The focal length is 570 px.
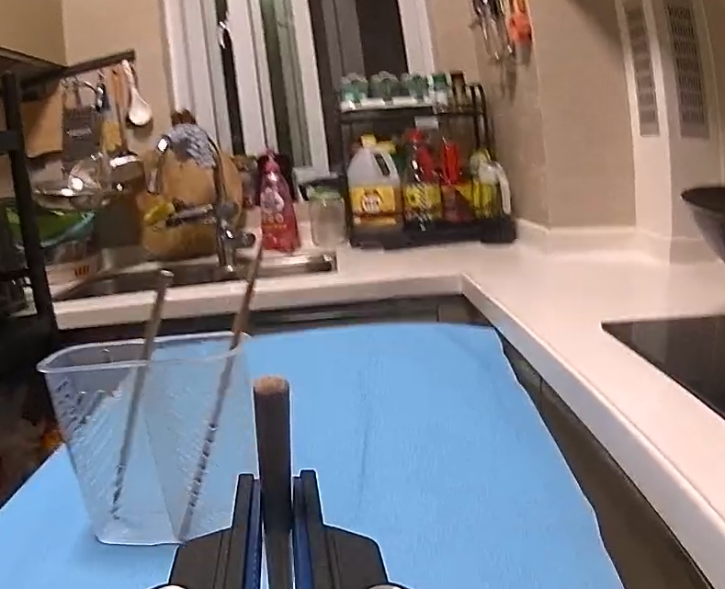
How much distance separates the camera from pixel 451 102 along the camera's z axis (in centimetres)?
144.5

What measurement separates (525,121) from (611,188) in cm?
24.3

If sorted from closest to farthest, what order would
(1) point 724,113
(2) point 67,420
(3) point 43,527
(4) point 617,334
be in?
(2) point 67,420
(3) point 43,527
(4) point 617,334
(1) point 724,113

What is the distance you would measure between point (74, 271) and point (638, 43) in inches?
59.01

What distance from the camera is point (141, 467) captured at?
37.6cm

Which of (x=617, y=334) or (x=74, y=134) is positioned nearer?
(x=617, y=334)

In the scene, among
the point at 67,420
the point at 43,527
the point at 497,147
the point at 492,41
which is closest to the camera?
the point at 67,420

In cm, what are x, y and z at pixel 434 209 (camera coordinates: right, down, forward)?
(18.6, -22.0, 143.6)

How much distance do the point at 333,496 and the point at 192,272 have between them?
1.121 metres

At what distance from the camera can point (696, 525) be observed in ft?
0.989

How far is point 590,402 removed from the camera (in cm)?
49.2

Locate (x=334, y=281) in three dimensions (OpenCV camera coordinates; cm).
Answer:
(-5.2, -2.4, 107.2)

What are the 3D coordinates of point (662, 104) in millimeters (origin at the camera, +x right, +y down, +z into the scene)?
(614, -392, 982)

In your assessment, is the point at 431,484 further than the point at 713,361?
No

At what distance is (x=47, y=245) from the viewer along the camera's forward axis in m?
1.316

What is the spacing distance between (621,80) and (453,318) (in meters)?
0.658

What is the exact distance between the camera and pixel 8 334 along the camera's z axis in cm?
88.1

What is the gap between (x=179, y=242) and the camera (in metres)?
1.479

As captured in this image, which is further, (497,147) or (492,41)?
(497,147)

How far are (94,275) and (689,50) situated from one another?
1.595 metres

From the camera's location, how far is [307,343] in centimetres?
82.4

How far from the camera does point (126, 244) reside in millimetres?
1547

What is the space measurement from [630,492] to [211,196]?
1.238 m
